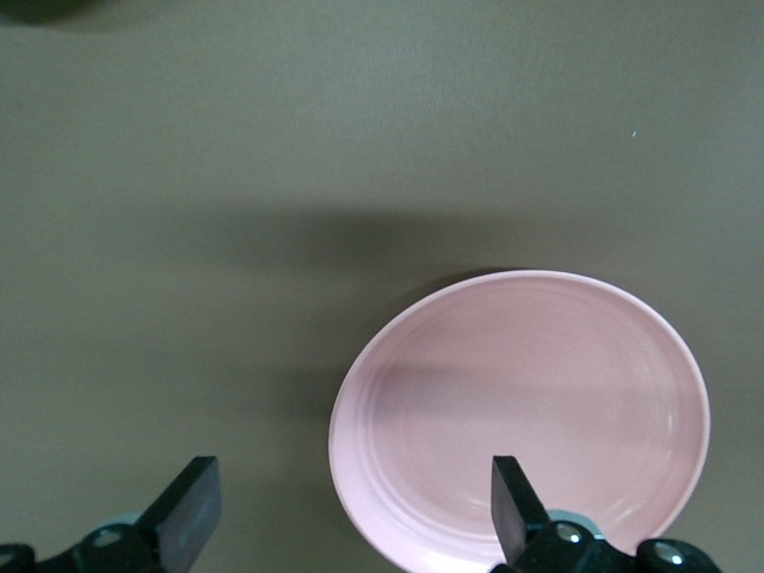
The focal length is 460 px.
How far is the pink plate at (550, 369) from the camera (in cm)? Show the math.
True span ~ 19.5 cm
Edges: (330, 446), (705, 391)
Apparent span = sqrt((705 - 330)**2 + (446 - 391)**2) = 379 px
Distance = focal length * true span / apparent span = 460 * 19.5 / 379 = 23.7 cm
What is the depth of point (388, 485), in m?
0.27
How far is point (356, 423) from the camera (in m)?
0.26
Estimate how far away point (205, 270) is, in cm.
24.2
